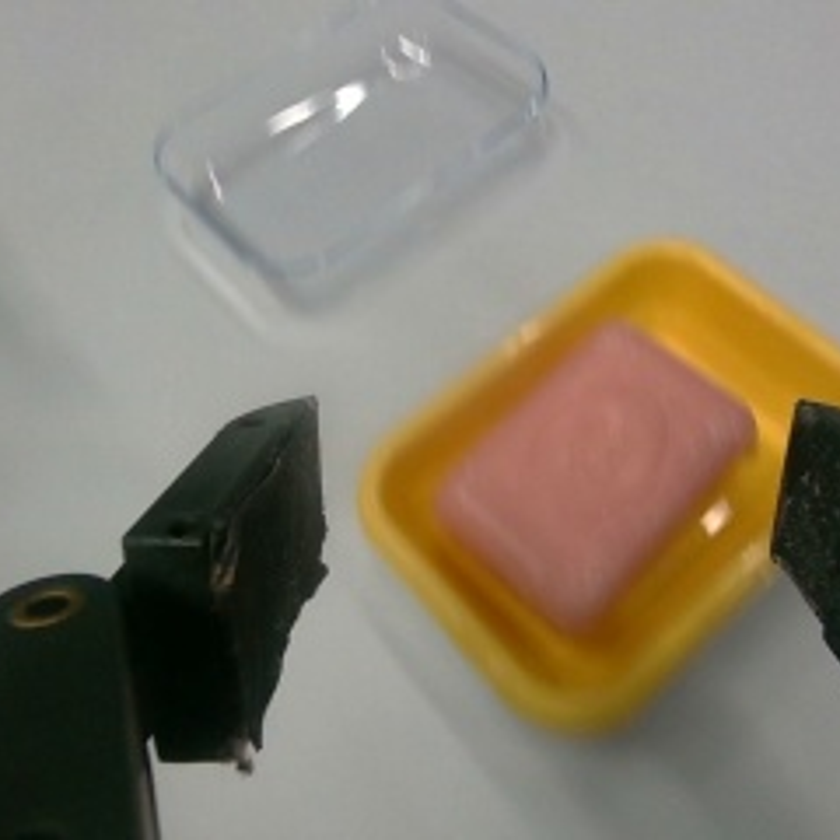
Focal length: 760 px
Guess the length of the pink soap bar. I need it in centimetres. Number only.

7.5

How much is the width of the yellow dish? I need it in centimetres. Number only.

12.8

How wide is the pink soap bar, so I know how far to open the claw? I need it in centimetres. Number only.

5.1

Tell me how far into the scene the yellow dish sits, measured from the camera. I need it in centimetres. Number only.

18.1

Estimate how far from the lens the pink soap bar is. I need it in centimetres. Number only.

19.3

